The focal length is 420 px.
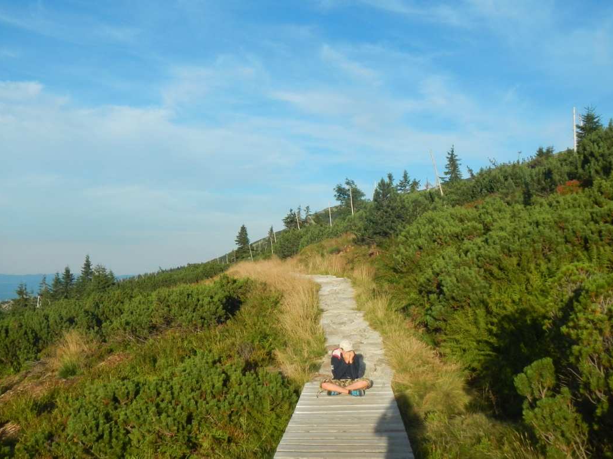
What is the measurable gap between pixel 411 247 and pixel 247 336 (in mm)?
3919

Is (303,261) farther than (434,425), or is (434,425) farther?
(303,261)

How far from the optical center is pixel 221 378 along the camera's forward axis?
18.3 ft

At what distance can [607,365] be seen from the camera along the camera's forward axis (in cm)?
288

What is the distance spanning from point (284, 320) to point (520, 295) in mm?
4564

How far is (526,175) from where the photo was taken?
17085mm

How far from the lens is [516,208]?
8704mm

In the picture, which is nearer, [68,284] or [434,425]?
[434,425]

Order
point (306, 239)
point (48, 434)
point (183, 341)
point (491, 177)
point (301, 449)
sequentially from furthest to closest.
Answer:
1. point (306, 239)
2. point (491, 177)
3. point (183, 341)
4. point (48, 434)
5. point (301, 449)

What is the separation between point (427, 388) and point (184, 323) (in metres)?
5.56

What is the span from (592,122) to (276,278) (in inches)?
1144

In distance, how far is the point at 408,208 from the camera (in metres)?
16.5

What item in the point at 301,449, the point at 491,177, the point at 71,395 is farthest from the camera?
the point at 491,177

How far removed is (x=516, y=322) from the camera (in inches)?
194

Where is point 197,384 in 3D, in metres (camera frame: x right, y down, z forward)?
(-1.43, 2.05, 5.53)

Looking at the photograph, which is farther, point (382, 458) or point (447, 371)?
point (447, 371)

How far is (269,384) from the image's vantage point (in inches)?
220

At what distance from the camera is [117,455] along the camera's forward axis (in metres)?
4.66

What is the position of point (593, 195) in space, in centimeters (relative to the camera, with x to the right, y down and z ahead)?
(516, -61, 728)

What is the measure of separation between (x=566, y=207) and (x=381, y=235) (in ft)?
30.1

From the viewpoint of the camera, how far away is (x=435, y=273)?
6.95m

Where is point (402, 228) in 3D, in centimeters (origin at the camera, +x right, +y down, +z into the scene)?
(337, -3, 1443)

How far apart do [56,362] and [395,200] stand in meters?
12.2
